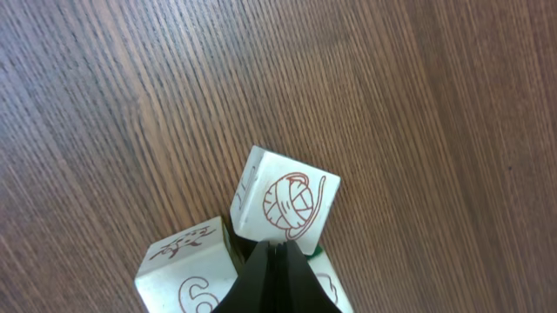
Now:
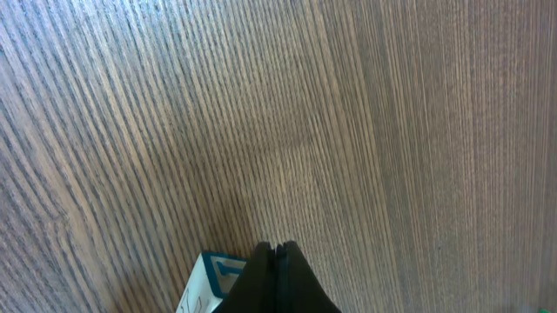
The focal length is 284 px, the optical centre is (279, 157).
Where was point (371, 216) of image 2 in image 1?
[422, 123]
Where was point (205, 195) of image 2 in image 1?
[252, 87]
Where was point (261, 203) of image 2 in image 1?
[305, 99]
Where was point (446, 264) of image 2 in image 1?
[521, 189]
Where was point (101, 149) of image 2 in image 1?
[163, 42]
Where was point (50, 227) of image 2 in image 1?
[126, 110]
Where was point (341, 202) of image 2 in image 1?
[387, 103]
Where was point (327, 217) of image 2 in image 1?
[374, 119]
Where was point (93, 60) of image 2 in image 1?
out of view
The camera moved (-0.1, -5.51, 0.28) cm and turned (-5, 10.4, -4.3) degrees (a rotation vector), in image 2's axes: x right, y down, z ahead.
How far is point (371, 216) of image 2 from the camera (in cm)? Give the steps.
Same point in image 1: (422, 123)
Lens distortion: small
With the camera's turn undone = (422, 123) rotated by (5, -10.4, 4.3) degrees = (366, 109)
Disparity in y = 109 - 216 = -107 px
Pixels from centre = 109 - 157 = -48 px
Depth = (focal length × move down - pixels from centre × move ahead) / disparity = (284 × (-5.51) - (-48) × 0.28) / (-107) = (-1564.84 - (-13.44)) / (-107) = -1551.4 / (-107) = 14.5 cm
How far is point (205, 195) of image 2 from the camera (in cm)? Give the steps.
Same point in image 1: (252, 87)
Lens distortion: small
With the camera's turn undone = (252, 87) rotated by (5, -10.4, 4.3) degrees = (204, 53)
Disparity in y = 53 - 195 = -142 px
Pixels from centre = 53 - 157 = -104 px
Depth = (focal length × move down - pixels from centre × move ahead) / disparity = (284 × (-5.51) - (-104) × 0.28) / (-142) = (-1564.84 - (-29.12)) / (-142) = -1535.72 / (-142) = 10.8 cm
